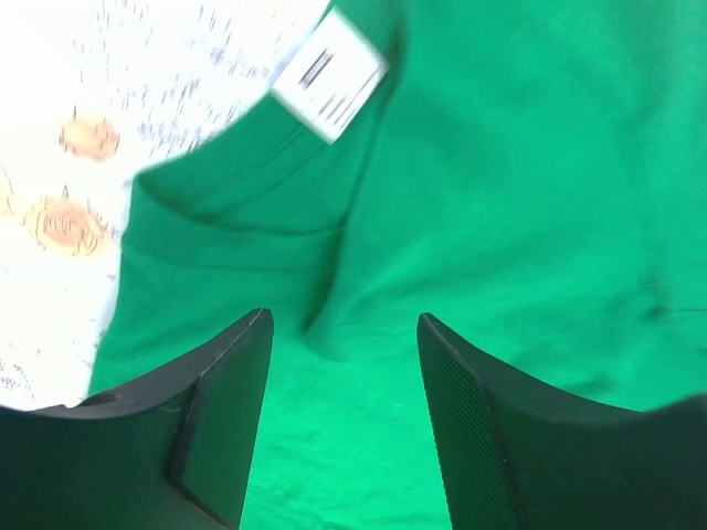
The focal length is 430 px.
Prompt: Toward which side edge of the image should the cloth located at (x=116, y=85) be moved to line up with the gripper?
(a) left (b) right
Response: (b)

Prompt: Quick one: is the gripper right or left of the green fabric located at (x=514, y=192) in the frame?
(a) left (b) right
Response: (a)

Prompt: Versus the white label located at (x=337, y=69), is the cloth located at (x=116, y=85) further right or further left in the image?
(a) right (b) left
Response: (b)

